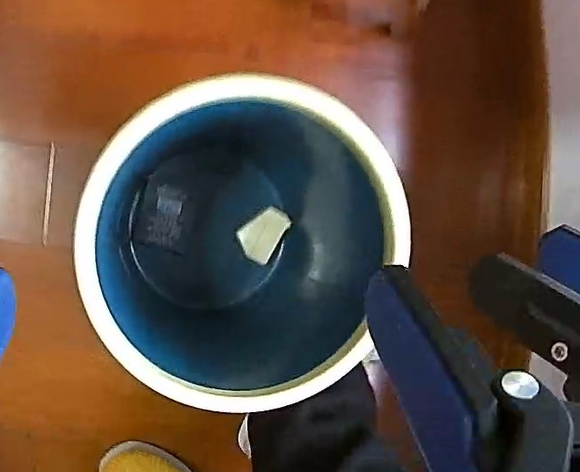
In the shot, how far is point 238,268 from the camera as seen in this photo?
60.3 cm

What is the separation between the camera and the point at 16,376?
0.585m

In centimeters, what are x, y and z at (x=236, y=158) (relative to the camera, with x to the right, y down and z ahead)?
(-5.9, -8.4, 58.8)

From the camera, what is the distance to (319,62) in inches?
25.72

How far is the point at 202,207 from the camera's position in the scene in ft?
1.927

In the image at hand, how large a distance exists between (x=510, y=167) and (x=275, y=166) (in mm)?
354

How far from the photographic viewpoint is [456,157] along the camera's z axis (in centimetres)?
72.1

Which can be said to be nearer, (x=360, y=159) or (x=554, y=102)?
(x=360, y=159)

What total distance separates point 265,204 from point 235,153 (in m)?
0.066

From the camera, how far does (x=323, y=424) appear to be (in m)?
0.475

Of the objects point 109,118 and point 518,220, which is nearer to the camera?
point 109,118

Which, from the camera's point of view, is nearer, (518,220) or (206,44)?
(206,44)

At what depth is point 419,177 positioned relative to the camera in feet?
2.319

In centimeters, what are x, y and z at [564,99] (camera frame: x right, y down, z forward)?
(35.1, -14.9, 60.4)

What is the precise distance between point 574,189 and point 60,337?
0.631 m

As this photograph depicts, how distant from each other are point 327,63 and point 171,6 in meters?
0.208

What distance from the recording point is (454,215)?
2.393 ft
